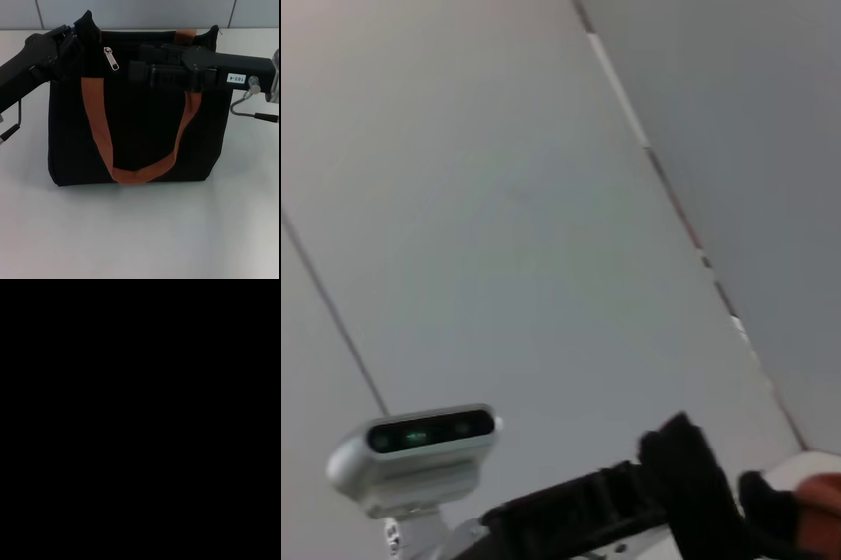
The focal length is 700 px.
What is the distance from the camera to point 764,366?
82.4 cm

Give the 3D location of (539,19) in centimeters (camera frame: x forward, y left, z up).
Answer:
(80.4, 2.5, 29.5)

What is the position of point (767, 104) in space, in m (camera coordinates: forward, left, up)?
(0.614, -0.175, 0.150)

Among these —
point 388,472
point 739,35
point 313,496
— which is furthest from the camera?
point 313,496

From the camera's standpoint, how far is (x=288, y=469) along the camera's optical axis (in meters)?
0.707

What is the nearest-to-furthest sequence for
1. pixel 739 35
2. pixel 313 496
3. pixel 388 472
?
pixel 388 472 < pixel 739 35 < pixel 313 496

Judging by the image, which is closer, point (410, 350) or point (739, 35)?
point (739, 35)

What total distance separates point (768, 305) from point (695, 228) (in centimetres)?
12.3

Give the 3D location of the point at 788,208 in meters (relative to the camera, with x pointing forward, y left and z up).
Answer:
(0.652, -0.207, 0.065)

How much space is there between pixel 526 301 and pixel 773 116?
1.047ft

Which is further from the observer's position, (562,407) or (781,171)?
(562,407)

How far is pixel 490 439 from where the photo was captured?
37.0cm

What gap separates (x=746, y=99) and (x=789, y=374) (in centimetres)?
31.3

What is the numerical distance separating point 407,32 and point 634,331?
16.33 inches

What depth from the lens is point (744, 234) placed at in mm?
734

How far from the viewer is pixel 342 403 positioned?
0.724 meters

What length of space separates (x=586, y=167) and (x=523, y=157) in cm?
7.5

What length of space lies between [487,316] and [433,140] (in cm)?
20.1

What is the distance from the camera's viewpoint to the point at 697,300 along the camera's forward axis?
832 mm

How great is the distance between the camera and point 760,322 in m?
0.790

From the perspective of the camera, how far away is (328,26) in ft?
2.453

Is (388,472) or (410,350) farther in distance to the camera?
(410,350)

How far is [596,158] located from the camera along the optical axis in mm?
811
